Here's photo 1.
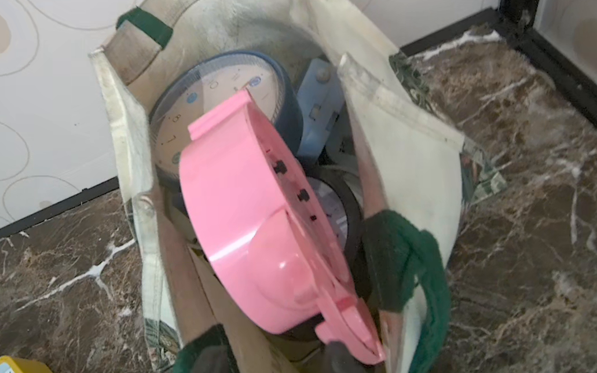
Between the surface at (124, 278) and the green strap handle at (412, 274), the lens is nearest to the green strap handle at (412, 274).
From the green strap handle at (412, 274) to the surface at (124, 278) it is 34 centimeters.
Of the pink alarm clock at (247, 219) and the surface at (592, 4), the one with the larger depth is the surface at (592, 4).
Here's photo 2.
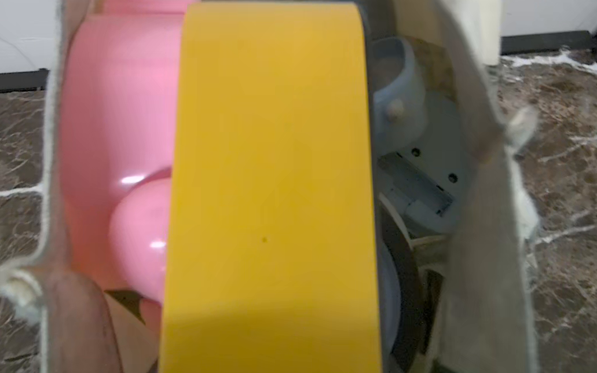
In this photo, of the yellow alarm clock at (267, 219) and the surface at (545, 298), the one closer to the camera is the yellow alarm clock at (267, 219).
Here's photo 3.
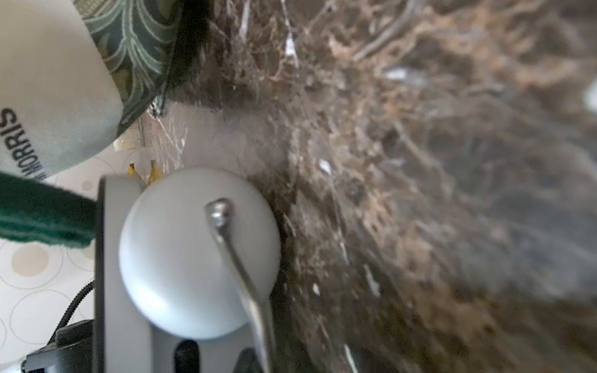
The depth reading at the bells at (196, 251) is 11 centimeters.
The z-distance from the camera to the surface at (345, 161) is 9 centimeters.
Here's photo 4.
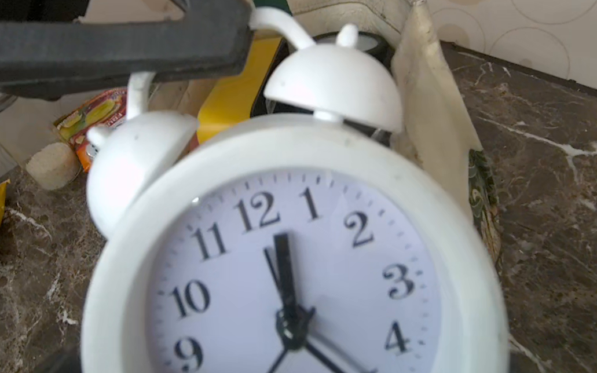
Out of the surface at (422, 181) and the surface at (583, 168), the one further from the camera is the surface at (583, 168).
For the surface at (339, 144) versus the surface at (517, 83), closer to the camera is the surface at (339, 144).
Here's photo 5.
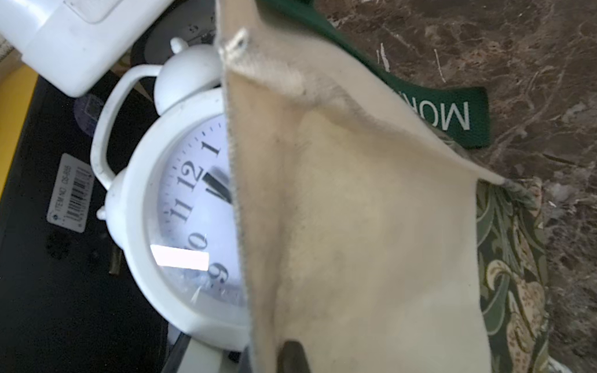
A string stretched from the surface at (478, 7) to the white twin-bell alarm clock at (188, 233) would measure 27 centimeters.
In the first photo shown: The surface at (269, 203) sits 17 centimeters from the camera.
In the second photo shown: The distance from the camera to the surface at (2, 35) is 34 centimeters.
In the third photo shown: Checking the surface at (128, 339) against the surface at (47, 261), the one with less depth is the surface at (128, 339).
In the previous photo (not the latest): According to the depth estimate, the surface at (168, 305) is 8 centimeters from the camera.
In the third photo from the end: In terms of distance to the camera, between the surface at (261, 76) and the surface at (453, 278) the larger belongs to the surface at (261, 76).
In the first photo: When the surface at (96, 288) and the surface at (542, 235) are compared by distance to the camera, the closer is the surface at (542, 235).
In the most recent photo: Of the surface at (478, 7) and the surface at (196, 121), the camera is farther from the surface at (478, 7).
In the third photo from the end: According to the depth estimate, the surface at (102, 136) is 16 centimeters from the camera.
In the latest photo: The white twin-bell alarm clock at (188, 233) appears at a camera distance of 14 centimeters.
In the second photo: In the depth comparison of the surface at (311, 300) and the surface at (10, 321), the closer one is the surface at (311, 300).
